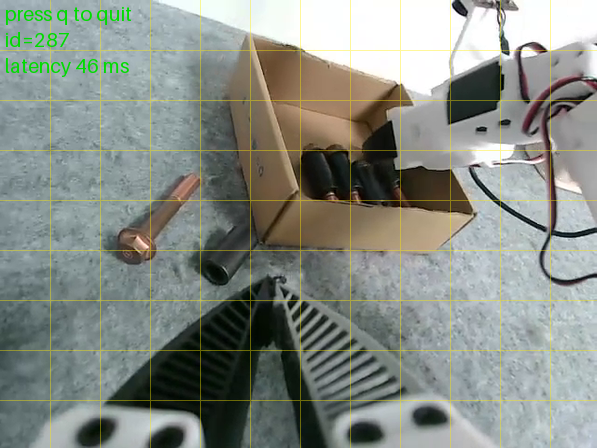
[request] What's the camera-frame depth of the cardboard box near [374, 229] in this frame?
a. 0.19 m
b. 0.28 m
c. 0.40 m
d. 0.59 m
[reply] b
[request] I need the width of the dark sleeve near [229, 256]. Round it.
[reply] 0.02 m
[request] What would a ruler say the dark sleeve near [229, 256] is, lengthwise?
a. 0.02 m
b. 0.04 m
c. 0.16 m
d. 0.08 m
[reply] b
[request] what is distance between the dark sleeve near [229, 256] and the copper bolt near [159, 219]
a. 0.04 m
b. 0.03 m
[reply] a
